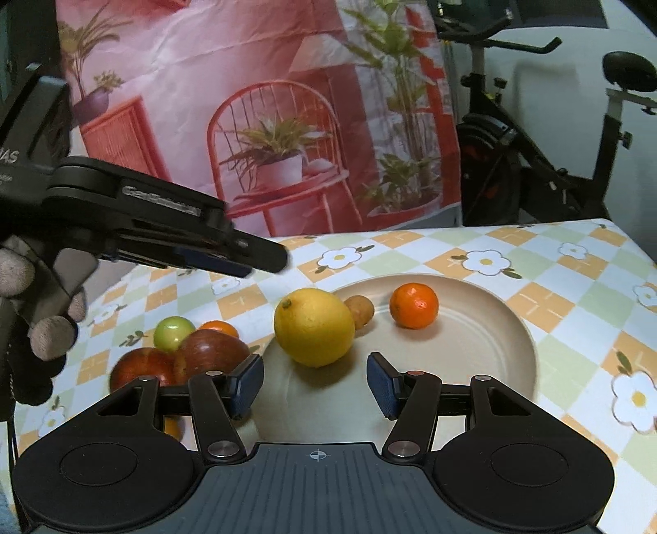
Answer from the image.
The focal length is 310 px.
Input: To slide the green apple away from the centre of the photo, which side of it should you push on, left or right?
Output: Right.
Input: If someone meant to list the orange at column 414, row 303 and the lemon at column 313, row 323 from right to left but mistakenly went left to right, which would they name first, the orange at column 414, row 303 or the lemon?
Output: The lemon.
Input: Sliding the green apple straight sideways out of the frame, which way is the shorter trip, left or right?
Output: Left.
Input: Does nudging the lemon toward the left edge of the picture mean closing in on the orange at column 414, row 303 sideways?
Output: No.
